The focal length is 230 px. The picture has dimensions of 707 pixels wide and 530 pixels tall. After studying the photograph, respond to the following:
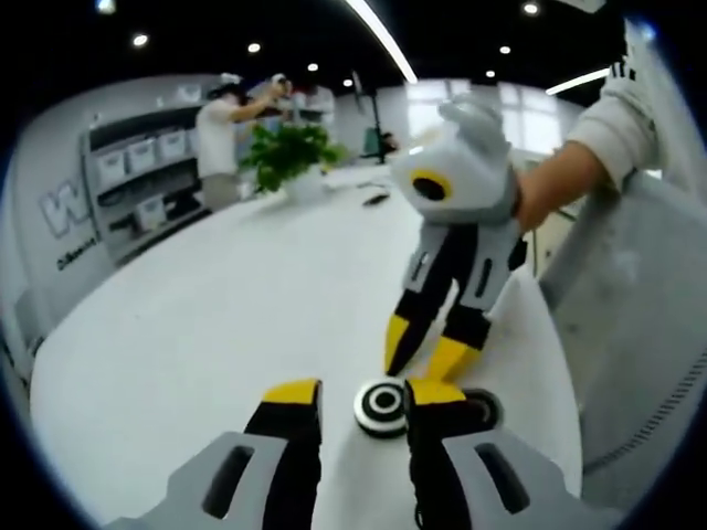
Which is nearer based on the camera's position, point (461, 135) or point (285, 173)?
point (461, 135)

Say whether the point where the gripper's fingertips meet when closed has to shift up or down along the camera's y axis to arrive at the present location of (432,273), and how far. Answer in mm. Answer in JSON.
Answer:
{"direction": "up", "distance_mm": 57}

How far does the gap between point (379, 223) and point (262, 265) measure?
0.25 meters

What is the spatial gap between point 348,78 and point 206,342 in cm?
554.6

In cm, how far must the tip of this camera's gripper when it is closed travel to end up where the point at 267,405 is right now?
5.6

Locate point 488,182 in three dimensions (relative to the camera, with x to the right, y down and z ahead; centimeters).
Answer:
(7.5, -5.1, 11.4)

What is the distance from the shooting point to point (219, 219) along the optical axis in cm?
84.7

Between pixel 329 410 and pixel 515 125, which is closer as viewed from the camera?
pixel 329 410

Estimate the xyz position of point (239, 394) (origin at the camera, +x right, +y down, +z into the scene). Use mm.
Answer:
(-102, 105, 161)

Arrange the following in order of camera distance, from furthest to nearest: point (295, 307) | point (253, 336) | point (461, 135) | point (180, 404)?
1. point (295, 307)
2. point (253, 336)
3. point (180, 404)
4. point (461, 135)

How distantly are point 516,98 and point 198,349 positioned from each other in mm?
5724

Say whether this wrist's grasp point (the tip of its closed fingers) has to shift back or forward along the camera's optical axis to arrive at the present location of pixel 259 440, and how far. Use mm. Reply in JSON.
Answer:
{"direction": "back", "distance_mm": 63}

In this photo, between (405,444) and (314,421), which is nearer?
(314,421)

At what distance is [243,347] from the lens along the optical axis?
212 mm

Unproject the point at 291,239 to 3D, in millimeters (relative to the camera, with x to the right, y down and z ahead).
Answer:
(-140, -67, 470)

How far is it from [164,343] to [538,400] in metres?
0.40

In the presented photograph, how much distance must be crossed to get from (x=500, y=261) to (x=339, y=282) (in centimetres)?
20.9

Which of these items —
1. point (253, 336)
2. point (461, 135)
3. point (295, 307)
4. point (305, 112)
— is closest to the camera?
point (461, 135)

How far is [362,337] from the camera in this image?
21.3cm

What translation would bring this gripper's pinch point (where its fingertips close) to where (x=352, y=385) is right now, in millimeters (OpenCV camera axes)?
(-8, 30, 52)

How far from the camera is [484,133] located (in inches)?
4.10

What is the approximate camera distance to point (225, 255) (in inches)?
17.58

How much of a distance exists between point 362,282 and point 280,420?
23.4cm

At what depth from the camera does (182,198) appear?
6.087 feet

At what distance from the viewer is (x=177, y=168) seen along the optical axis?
6.045 feet

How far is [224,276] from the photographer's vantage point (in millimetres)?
361

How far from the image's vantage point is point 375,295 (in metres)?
0.27
